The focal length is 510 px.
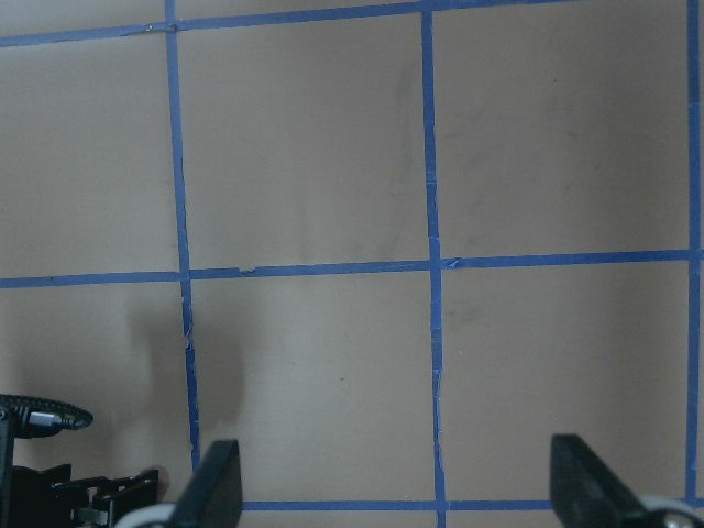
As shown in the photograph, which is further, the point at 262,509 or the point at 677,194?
the point at 262,509

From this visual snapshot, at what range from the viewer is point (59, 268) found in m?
0.508

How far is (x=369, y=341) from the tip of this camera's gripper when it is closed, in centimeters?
33.2

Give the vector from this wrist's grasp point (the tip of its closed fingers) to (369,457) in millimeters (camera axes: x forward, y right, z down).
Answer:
(340, 3, 130)

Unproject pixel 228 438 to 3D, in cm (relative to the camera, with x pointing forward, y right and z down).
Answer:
(50.8, -12.5, 17.2)

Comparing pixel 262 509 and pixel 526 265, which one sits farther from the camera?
pixel 262 509

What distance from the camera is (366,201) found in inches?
18.97

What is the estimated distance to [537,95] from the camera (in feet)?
1.520

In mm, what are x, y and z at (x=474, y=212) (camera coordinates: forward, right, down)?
(476, 113, -49)

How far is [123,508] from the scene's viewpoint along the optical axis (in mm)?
380

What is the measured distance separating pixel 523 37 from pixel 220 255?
1.133 feet

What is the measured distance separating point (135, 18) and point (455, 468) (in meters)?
0.530

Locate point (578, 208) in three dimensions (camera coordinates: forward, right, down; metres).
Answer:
(0.468, 0.206, -0.052)

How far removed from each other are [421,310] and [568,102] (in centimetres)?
23.2

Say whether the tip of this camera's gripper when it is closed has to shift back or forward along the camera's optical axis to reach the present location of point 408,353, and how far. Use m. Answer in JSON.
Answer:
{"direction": "forward", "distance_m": 0.329}

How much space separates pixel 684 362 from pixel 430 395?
23.7 centimetres

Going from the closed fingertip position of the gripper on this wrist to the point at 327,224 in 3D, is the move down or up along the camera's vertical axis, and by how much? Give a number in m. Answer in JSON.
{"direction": "up", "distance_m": 0.096}

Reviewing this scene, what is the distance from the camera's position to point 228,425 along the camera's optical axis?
19.97 inches

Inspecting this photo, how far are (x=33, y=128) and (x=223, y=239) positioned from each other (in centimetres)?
21.9

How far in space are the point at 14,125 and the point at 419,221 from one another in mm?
409

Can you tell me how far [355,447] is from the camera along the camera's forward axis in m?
0.500

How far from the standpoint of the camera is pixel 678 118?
456 mm

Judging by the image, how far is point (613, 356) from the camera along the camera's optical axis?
47.6 centimetres

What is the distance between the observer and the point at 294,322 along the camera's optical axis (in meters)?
0.496
